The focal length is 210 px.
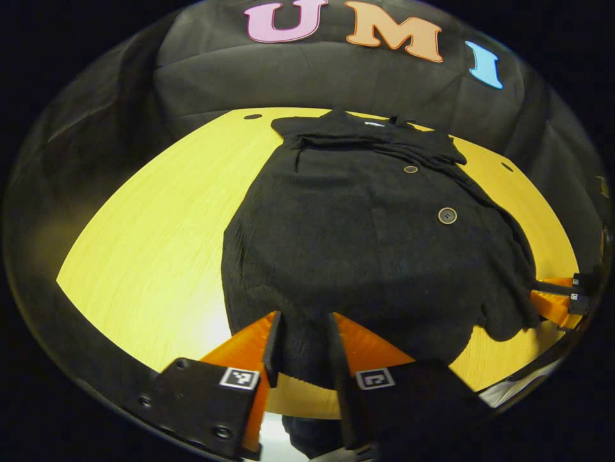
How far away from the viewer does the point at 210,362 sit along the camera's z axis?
0.068 metres

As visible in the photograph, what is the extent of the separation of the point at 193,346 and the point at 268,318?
77 millimetres

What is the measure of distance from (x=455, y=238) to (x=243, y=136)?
1.367ft

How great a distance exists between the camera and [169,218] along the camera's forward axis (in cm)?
21.1

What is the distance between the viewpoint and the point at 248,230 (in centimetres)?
18.9

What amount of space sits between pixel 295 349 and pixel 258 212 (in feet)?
0.491

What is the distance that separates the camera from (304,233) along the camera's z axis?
7.34 inches

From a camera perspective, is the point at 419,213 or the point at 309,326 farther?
the point at 419,213

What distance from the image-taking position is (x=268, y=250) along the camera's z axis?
17.3 centimetres

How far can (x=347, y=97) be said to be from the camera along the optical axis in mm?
519

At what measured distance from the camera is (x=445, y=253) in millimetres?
161

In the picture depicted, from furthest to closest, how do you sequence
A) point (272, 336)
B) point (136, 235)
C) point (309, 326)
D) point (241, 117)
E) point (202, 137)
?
point (241, 117), point (202, 137), point (136, 235), point (309, 326), point (272, 336)

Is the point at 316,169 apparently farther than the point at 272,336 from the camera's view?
Yes

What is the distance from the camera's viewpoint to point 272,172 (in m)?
0.246

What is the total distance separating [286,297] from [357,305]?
5.5cm

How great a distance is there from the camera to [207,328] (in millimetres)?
131

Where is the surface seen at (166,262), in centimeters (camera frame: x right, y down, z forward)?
(-14.5, 3.7, 17.0)

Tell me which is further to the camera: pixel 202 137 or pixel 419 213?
pixel 202 137

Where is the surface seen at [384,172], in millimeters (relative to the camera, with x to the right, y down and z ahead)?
(104, -89, 249)

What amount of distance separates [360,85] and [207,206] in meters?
0.631

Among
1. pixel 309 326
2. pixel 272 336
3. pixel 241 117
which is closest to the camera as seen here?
pixel 272 336

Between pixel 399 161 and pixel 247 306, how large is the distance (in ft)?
0.964

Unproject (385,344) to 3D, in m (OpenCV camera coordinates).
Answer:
(0.042, 0.069, 0.087)
